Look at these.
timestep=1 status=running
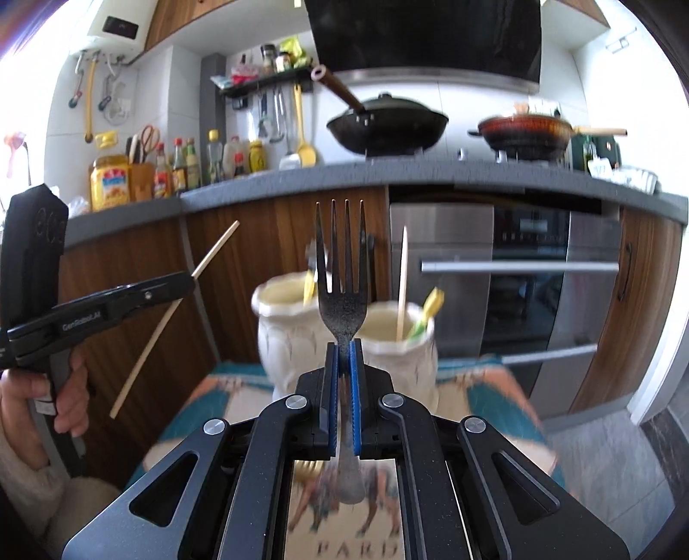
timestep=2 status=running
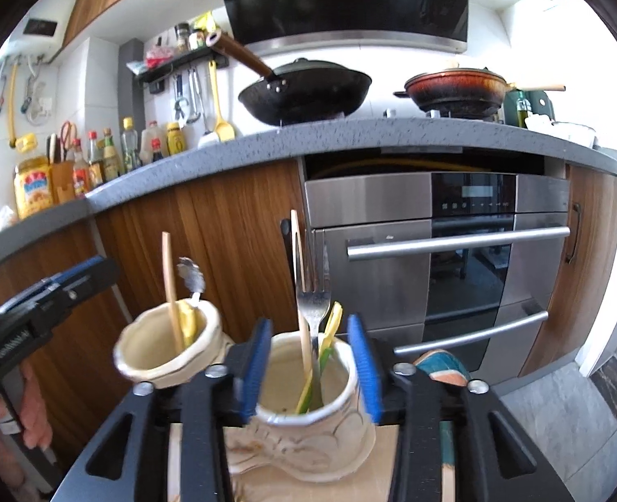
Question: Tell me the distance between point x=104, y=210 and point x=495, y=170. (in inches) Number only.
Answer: 31.0

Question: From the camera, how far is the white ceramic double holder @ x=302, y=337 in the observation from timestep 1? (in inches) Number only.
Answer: 8.4

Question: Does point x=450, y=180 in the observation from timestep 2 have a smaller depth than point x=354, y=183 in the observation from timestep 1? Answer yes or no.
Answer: Yes

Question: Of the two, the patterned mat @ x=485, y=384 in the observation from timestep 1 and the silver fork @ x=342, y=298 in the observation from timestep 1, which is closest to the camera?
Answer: silver fork

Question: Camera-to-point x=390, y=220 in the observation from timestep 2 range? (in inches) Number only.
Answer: 15.2

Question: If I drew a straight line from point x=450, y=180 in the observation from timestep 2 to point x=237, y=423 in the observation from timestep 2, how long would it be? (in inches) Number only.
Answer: 16.5

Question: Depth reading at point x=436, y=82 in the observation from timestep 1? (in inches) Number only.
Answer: 30.6

